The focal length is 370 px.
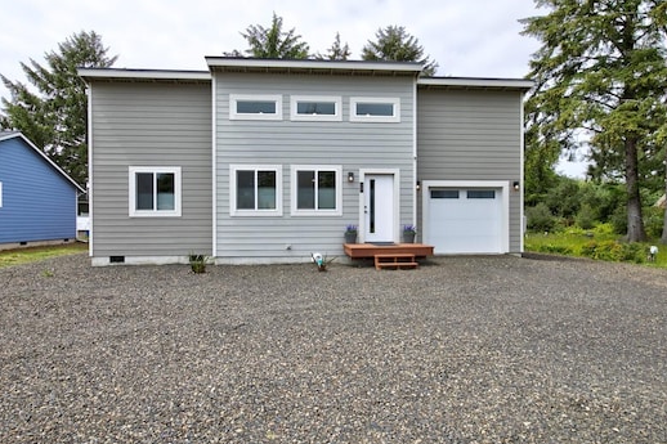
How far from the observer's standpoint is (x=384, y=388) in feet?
9.35

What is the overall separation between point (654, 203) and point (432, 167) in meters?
18.6

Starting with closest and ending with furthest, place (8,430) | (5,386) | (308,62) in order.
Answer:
(8,430) → (5,386) → (308,62)

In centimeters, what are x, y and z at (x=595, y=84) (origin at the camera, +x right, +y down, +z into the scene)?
(913, -482, 1329)

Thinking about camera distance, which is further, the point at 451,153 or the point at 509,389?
the point at 451,153

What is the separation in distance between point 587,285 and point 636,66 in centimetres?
1052

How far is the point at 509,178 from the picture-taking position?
34.3ft

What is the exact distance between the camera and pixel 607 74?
44.0 feet

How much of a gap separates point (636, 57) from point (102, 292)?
57.0 ft

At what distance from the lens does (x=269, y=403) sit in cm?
260

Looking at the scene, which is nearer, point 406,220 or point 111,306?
point 111,306

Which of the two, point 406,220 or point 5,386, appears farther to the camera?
point 406,220

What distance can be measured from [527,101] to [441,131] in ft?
24.0

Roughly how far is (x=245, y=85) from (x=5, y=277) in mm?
6702

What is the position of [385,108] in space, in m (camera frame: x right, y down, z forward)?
(1.32, -2.91, 9.59)

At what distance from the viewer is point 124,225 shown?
918 centimetres

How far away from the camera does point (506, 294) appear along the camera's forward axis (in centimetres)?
618

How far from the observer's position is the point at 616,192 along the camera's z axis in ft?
61.0

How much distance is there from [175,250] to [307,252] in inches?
132

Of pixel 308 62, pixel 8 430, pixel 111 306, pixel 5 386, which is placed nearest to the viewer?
pixel 8 430

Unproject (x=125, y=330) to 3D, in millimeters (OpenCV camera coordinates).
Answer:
(-2423, 1255, 4242)

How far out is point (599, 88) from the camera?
44.4ft

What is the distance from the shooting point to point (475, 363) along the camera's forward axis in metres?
3.34
